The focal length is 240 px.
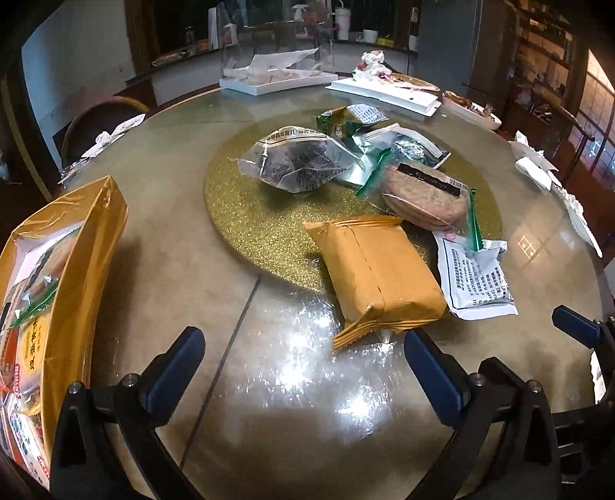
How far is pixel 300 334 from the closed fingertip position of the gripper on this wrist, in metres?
0.02

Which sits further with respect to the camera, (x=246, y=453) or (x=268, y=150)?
(x=268, y=150)

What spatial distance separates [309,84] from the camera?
0.42m

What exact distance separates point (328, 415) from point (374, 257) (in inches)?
3.70

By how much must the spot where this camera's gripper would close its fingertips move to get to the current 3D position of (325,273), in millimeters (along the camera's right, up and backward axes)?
(13, 26, -19)

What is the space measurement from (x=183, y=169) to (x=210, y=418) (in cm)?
27.7

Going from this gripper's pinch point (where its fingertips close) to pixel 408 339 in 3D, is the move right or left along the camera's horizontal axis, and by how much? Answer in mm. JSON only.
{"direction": "right", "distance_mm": 50}

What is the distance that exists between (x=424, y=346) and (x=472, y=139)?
0.48 meters

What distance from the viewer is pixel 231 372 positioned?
0.13 metres

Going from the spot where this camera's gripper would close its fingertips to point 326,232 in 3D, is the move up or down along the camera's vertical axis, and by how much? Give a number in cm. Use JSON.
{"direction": "up", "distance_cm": 5.1}

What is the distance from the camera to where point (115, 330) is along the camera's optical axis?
139 mm

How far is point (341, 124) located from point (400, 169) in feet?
0.32

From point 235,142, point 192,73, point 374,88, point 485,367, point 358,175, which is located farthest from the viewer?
point 192,73

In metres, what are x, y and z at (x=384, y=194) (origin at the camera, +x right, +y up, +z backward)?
(0.057, 0.048, -0.160)

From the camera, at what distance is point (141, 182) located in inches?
9.83

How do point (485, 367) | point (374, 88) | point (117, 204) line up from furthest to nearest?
point (374, 88), point (117, 204), point (485, 367)

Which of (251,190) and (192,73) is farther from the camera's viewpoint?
(192,73)

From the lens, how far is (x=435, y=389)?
0.238 feet

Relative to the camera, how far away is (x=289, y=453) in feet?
0.34

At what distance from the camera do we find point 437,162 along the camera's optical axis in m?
0.20

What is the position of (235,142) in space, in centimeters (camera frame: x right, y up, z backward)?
(-8.3, 14.0, -25.0)

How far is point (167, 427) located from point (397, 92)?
0.58 m

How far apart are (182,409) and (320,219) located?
0.17 meters

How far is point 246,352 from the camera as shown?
0.456ft

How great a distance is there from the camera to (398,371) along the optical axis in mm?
131

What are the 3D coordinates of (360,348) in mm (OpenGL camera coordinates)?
(36, -56, -141)

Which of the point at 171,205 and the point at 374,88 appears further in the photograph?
the point at 374,88
